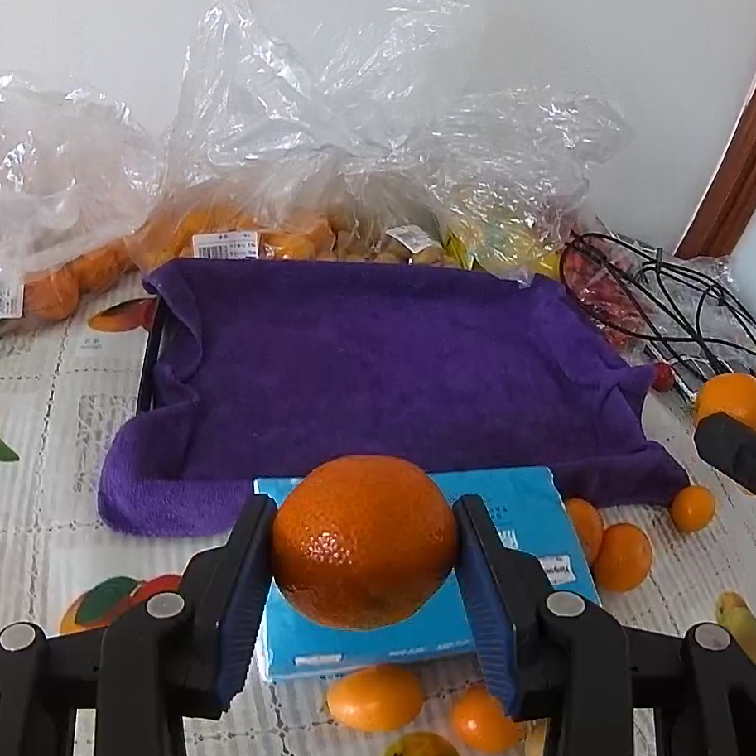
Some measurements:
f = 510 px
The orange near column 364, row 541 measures four centimetres across.
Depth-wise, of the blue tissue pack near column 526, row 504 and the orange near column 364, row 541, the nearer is the orange.
